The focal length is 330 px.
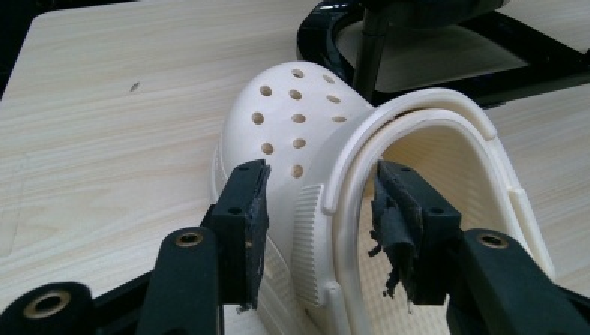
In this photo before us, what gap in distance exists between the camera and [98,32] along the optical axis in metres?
0.37

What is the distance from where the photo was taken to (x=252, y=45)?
35.7cm

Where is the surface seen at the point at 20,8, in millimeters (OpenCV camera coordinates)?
(-951, -551, 1127)

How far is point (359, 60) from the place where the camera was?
0.22 meters

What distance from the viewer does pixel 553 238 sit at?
197 millimetres

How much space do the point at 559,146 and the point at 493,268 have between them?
0.26 m

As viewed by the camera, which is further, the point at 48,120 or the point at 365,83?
the point at 48,120

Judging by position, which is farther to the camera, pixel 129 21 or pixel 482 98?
pixel 129 21

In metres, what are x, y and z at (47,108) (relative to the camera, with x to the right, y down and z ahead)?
(-0.211, -0.050, 0.276)

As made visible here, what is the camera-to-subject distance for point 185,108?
0.28 metres

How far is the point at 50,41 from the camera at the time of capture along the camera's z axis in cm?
35.8

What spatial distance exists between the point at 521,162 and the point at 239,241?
24.6cm

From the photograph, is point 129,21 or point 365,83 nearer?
point 365,83

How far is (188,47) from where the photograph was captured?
13.89 inches

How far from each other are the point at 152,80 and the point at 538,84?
1.168 feet

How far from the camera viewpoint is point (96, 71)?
1.041ft

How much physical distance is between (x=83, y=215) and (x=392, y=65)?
29.7cm
